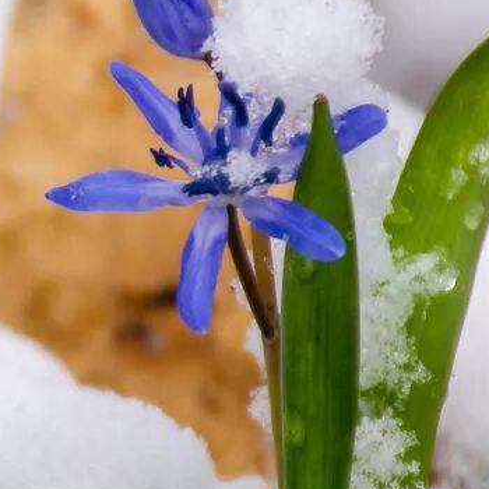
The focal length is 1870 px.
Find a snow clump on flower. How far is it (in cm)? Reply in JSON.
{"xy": [296, 44], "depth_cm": 11.9}
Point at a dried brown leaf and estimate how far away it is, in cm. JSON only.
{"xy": [92, 132], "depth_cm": 16.5}
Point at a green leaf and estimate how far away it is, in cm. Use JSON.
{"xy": [446, 225], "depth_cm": 12.4}
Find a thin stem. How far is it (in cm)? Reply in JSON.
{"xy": [266, 323], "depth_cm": 12.3}
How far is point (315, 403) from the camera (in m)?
0.120
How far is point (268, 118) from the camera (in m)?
0.120
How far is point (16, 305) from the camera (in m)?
0.164
